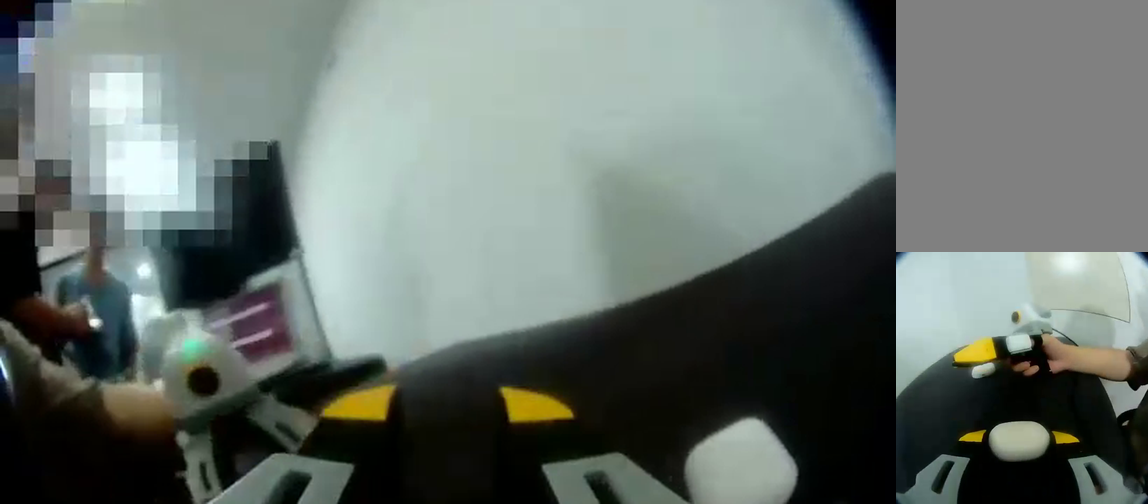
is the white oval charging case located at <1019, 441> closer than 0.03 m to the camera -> No.
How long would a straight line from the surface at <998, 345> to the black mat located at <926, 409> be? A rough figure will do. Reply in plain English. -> Between the surface at <998, 345> and the black mat located at <926, 409>, the distance is 0.21 m.
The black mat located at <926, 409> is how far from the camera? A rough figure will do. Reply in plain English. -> The camera is separated from the black mat located at <926, 409> by 0.17 m.
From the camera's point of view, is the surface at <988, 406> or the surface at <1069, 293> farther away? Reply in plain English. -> Comparing how far the surface at <1069, 293> and the surface at <988, 406> are from the camera, the farther is the surface at <1069, 293>.
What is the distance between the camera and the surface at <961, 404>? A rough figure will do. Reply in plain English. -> In camera coordinates, the surface at <961, 404> has a depth of 0.18 m.
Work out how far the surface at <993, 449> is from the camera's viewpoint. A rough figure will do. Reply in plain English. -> As far as I can tell, the surface at <993, 449> is 0.07 m from the camera.
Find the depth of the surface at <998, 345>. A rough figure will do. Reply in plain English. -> The surface at <998, 345> sits 0.13 m from the camera.
